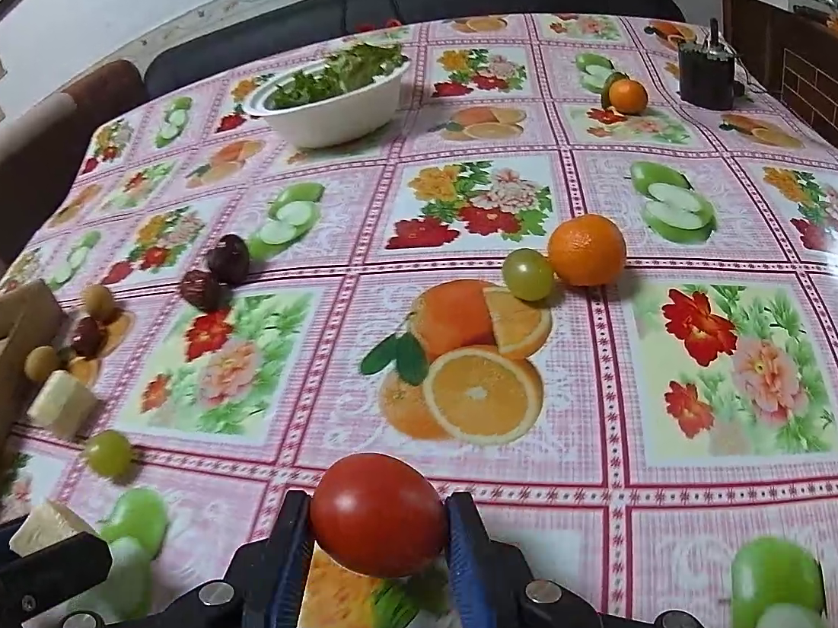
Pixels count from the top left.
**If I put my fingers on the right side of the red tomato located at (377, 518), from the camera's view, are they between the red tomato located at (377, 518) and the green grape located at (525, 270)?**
yes

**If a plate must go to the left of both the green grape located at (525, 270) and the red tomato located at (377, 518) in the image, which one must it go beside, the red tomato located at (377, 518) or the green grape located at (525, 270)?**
the red tomato

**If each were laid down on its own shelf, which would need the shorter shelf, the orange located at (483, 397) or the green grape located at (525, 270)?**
the green grape

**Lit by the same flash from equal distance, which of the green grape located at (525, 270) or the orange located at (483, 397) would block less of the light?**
the green grape

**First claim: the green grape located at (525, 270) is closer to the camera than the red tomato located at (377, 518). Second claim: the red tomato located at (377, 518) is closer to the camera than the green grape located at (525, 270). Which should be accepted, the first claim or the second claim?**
the second claim

